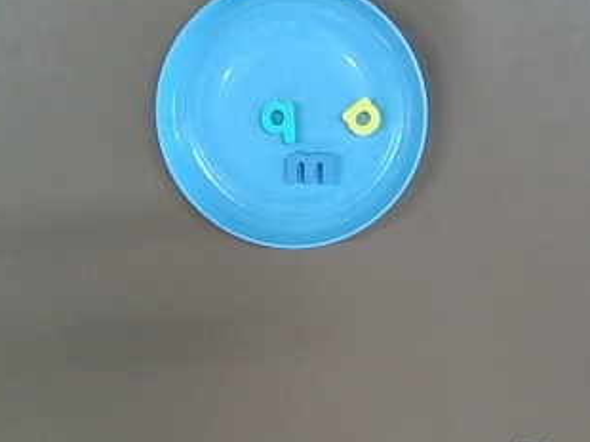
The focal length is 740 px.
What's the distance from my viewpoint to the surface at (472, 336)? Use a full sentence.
The distance from the camera to the surface at (472, 336) comes out to 22.9 inches.
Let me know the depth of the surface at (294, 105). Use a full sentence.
In camera coordinates, the surface at (294, 105) has a depth of 21.7 inches.
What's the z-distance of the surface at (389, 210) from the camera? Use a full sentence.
The estimated depth of the surface at (389, 210) from the camera is 22.3 inches.
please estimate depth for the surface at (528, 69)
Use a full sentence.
From the viewpoint of this photo, the surface at (528, 69) is 21.0 inches away.
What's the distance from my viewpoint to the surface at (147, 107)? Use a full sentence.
Relative to the camera, the surface at (147, 107) sits at a depth of 22.4 inches.
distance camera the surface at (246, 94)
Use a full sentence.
The surface at (246, 94) has a depth from the camera of 21.8 inches.
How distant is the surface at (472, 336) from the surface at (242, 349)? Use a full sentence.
The vector from the surface at (242, 349) to the surface at (472, 336) has a length of 7.2 inches.
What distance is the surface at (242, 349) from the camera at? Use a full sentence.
The surface at (242, 349) is at a depth of 23.7 inches.
